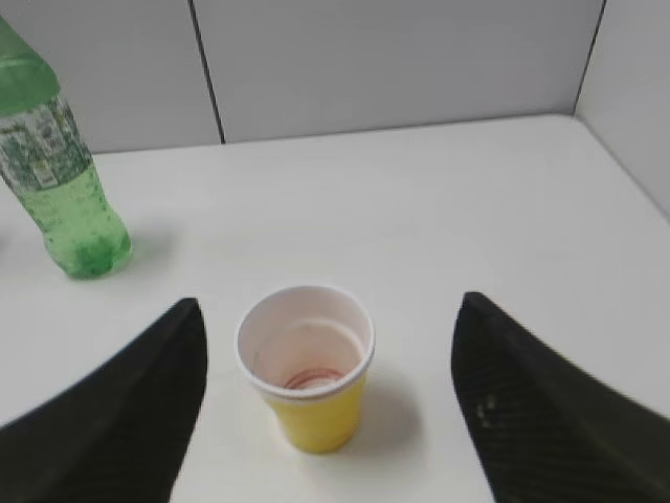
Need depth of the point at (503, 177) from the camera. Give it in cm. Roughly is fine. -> About 48 cm
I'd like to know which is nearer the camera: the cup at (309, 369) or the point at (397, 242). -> The cup at (309, 369)
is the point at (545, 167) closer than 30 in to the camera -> Yes
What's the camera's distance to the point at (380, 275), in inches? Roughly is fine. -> About 16 in
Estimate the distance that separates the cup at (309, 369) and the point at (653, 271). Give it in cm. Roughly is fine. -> About 26 cm
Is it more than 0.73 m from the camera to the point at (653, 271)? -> No
